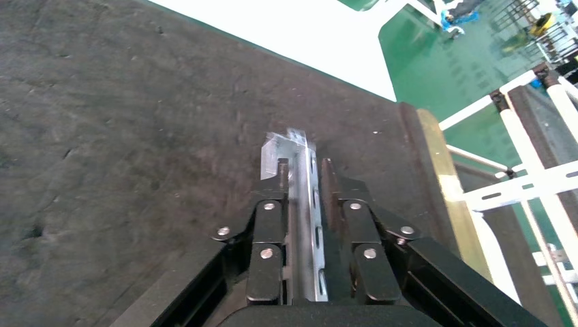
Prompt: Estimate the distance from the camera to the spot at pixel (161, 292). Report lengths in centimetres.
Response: 8.1

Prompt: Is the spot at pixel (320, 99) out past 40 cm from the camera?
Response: No

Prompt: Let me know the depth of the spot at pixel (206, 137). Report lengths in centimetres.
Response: 18.8

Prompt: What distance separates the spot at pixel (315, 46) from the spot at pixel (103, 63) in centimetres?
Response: 37.9

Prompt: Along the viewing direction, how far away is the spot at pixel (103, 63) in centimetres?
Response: 17.1

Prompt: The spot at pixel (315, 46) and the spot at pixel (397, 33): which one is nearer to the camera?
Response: spot at pixel (315, 46)

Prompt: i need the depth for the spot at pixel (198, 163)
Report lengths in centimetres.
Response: 17.9

